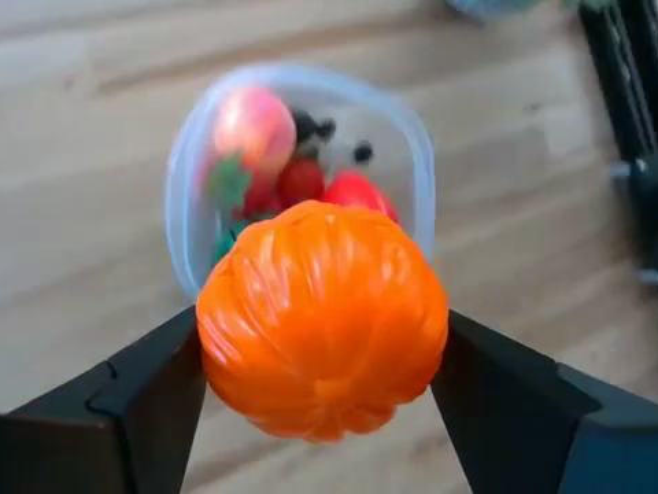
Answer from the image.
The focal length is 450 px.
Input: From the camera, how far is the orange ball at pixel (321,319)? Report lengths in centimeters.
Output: The camera is 7.7 centimeters from the orange ball at pixel (321,319).
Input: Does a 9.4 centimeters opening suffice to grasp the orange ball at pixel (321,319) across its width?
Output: Yep
